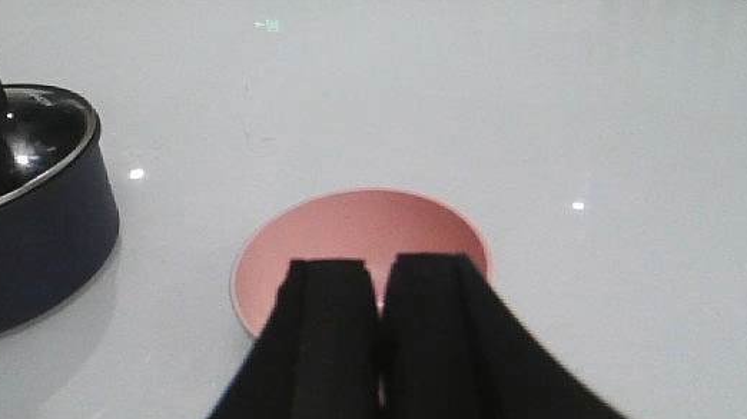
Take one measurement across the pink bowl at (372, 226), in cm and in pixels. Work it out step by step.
Actual span ≈ 13.7 cm
Edges: (232, 278), (472, 223)
Span in the image = √((472 − 232)² + (278 − 223)²) = 246 px
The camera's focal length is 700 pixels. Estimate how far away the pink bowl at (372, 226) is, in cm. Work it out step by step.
Depth = focal length × actual span ÷ span in the image = 700 × 13.7 ÷ 246 = 39.0 cm
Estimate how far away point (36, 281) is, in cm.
42.1
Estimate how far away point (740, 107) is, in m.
0.593
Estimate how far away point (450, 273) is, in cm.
10.8
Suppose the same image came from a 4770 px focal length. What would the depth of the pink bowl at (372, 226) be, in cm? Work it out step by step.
Depth = focal length × actual span ÷ span in the image = 4770 × 13.7 ÷ 246 = 265.6 cm
